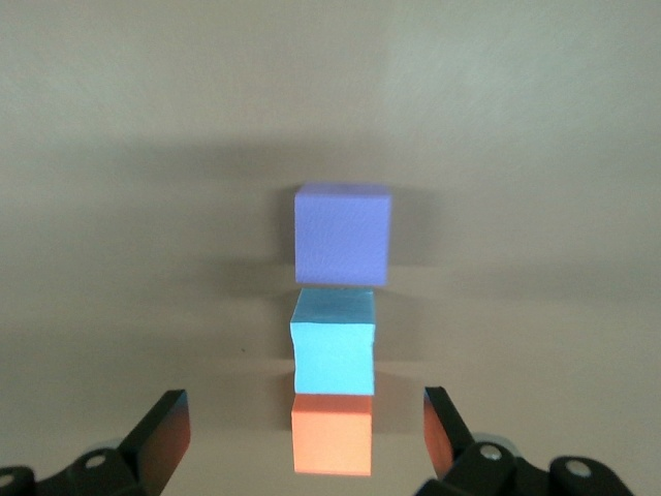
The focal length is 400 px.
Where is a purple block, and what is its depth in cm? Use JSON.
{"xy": [343, 234], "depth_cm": 24.6}
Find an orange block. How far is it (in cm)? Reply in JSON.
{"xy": [333, 434], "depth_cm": 30.3}
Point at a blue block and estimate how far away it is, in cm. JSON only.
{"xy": [333, 354], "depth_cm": 28.1}
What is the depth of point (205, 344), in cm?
35.1
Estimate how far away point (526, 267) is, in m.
0.309
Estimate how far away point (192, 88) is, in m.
0.283
